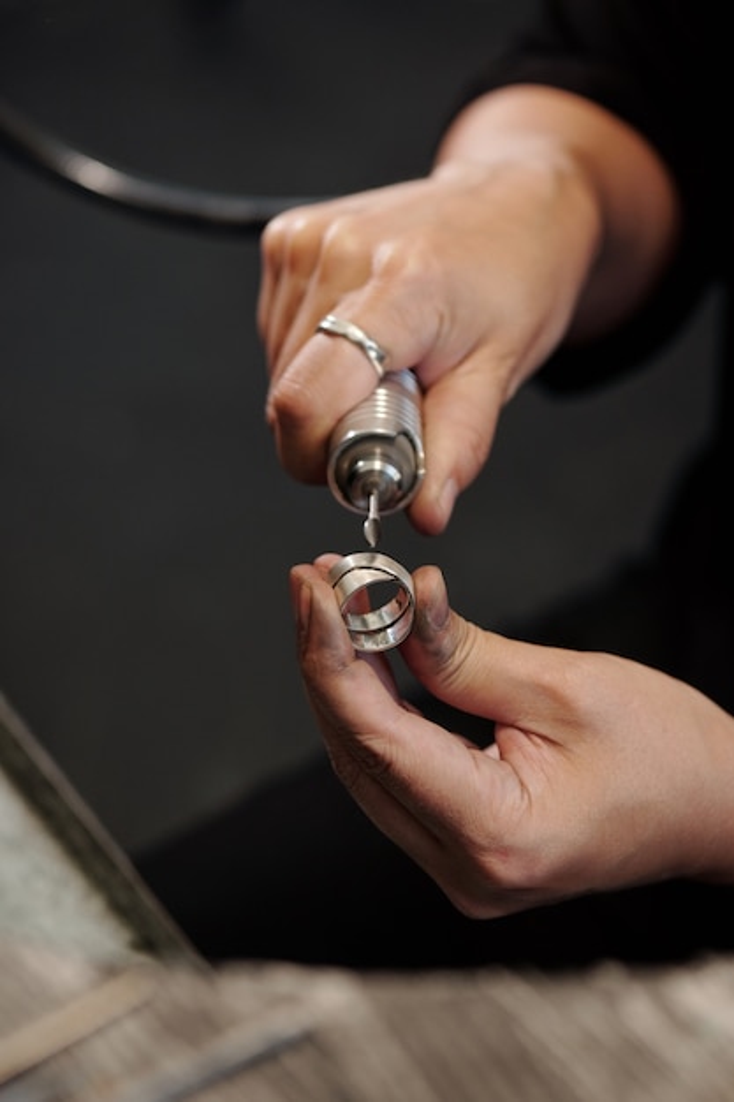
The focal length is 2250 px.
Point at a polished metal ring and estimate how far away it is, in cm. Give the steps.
Location: (386, 613)
Edge pixels: (356, 551), (391, 646)
Size in pixels = √((391 − 356)² + (646 − 551)²) = 101 px
Physical size ≈ 2.4 cm
Distance = focal length × physical size / size in pixels = 2250 × 2.4 / 101 = 53.5 cm
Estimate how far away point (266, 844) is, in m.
0.693
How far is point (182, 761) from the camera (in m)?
0.733
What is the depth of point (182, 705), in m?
0.752
